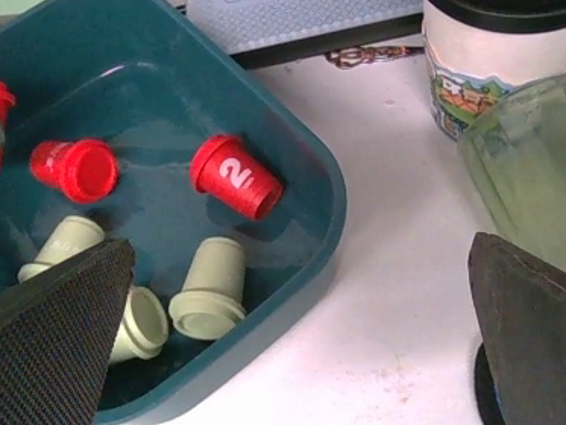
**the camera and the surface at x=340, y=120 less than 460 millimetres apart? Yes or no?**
yes

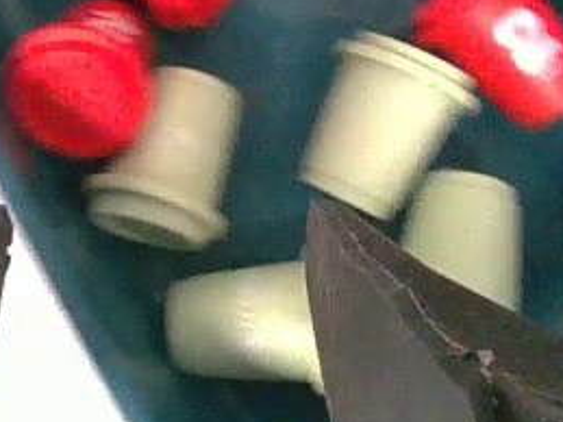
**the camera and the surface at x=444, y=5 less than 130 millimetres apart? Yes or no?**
no

